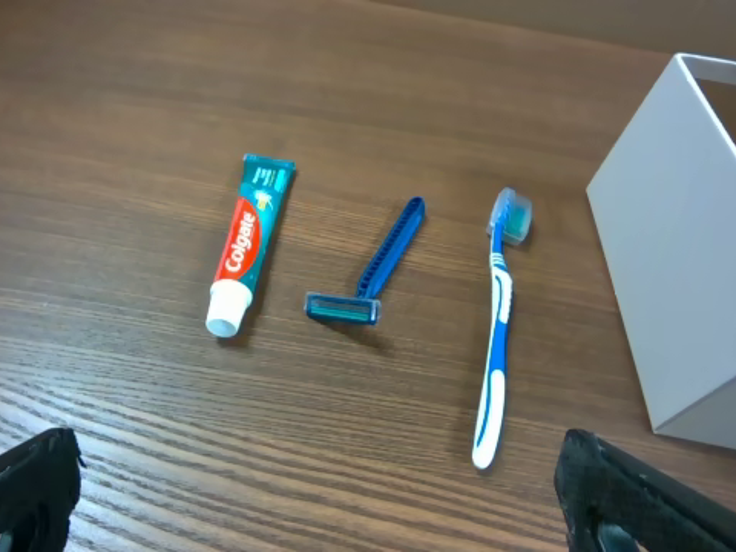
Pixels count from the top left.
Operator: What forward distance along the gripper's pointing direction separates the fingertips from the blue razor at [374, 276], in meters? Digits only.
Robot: 0.180
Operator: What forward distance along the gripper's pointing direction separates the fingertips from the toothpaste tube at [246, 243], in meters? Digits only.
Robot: 0.181
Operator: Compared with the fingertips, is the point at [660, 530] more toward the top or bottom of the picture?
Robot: bottom
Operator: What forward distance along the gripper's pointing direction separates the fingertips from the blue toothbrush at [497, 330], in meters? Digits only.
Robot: 0.149
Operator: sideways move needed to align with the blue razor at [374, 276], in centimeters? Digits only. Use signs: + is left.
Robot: -3.0
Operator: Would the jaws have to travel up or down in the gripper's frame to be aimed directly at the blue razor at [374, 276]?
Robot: down
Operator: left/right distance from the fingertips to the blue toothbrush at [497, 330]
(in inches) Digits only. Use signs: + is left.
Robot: -3.6
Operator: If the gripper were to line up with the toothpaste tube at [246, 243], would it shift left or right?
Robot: left
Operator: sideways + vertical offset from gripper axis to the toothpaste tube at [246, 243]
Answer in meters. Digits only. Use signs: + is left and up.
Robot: [0.041, -0.030]
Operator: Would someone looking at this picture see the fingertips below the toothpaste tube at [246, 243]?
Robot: yes
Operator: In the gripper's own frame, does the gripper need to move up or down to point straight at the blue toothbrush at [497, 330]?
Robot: down
